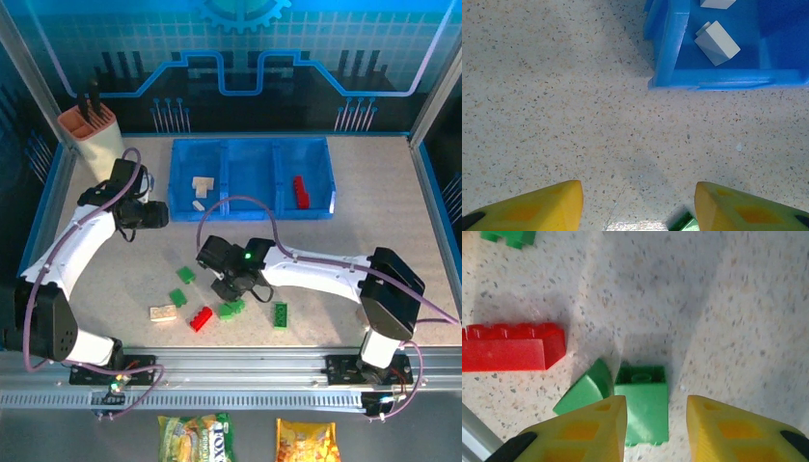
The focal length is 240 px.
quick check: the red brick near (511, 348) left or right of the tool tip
left
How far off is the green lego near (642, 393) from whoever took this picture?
around 13.7 cm
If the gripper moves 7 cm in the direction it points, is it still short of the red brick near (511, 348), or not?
no
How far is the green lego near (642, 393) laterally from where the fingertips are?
left 0.8 cm
